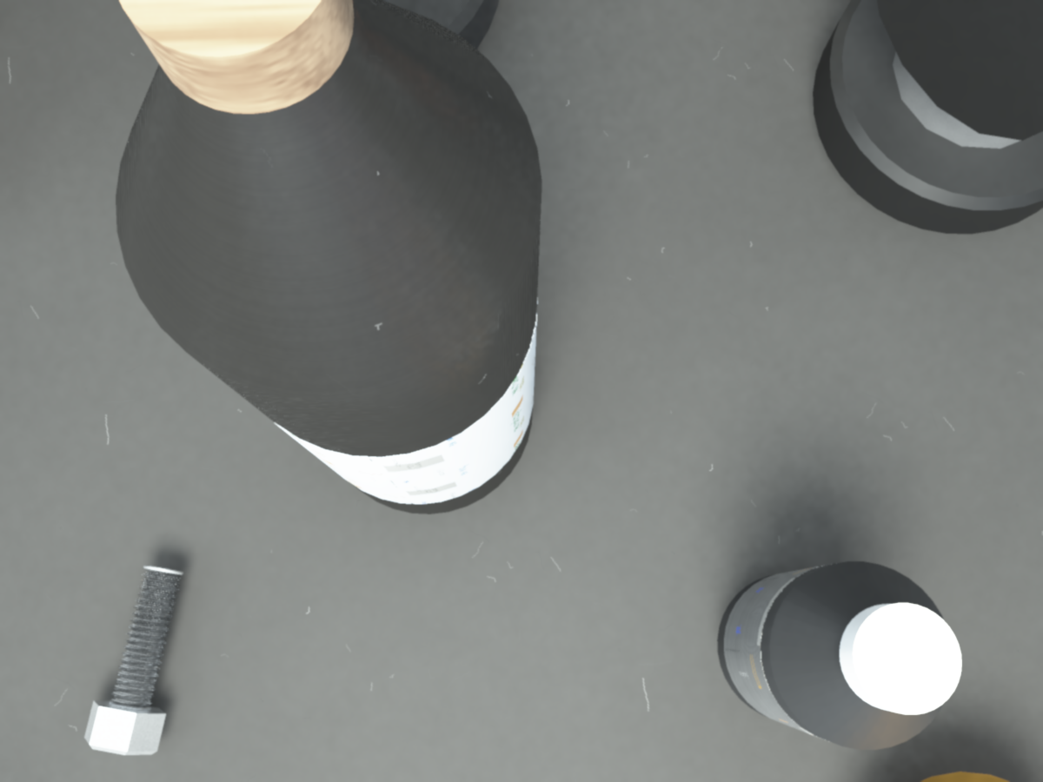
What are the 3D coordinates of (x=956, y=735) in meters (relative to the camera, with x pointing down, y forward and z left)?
(0.136, 0.417, -0.172)

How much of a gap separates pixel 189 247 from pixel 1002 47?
0.282 m

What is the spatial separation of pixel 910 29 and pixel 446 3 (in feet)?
0.615

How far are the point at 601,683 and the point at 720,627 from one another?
0.052 m

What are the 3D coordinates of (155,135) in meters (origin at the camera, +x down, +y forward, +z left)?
(-0.043, 0.178, 0.062)

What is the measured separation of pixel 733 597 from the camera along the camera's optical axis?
428 mm

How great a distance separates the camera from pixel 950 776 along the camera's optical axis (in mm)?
378

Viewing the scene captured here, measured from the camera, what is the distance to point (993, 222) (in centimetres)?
44.6

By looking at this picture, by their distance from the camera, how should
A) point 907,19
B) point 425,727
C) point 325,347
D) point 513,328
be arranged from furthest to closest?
1. point 425,727
2. point 907,19
3. point 513,328
4. point 325,347

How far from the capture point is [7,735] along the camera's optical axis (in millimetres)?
417

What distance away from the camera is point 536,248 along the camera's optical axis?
8.93 inches

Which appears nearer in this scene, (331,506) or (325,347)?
(325,347)

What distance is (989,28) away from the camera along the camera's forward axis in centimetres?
34.5

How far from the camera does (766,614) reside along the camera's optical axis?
350 millimetres

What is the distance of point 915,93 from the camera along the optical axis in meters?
0.426

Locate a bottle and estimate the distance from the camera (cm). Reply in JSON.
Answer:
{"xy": [342, 233], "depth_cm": 17.8}

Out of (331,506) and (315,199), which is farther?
(331,506)

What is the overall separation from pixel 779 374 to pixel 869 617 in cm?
16.8
